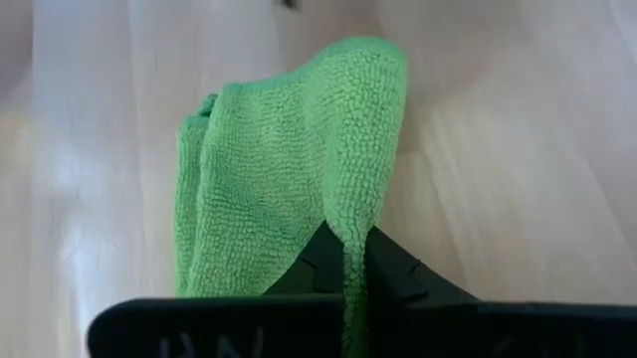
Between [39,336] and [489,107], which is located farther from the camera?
[39,336]

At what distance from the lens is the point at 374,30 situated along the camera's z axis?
0.454 feet

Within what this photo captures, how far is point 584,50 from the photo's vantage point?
0.108 meters

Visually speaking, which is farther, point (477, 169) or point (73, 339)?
point (73, 339)

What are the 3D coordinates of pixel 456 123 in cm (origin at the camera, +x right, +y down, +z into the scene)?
(5.0, -2.2, 11.9)

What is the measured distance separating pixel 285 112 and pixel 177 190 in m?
0.062

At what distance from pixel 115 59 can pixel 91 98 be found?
1.17 inches

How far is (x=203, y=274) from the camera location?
125 mm

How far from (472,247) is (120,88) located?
0.207m

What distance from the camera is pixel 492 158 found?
112 millimetres

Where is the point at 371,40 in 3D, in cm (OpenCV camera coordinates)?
(1.7, -4.8, 10.9)

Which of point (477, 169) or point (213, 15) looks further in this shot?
point (213, 15)

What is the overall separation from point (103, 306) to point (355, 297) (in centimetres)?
15.0

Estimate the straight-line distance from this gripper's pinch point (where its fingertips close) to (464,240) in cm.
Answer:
3.9

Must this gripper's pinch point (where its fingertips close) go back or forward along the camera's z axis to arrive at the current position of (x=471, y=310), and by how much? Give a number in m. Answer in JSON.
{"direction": "back", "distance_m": 0.073}

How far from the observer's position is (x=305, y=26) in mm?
152

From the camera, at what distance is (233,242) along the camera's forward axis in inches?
4.97

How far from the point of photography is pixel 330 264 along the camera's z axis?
2.89 inches

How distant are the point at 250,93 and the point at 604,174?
0.129 m

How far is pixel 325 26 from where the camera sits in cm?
14.8

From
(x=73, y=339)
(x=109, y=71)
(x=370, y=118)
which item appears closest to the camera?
(x=370, y=118)

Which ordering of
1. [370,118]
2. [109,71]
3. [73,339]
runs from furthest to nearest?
1. [109,71]
2. [73,339]
3. [370,118]

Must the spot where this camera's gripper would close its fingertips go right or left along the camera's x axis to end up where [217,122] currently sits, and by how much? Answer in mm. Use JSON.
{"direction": "left", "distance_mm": 54}

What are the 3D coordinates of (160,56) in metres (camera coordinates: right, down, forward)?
(-0.093, -0.073, 0.185)

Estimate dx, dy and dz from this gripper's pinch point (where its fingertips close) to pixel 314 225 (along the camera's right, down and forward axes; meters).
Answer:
(-0.013, -0.003, 0.010)

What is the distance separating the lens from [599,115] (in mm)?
103

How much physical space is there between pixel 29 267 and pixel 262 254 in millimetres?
169
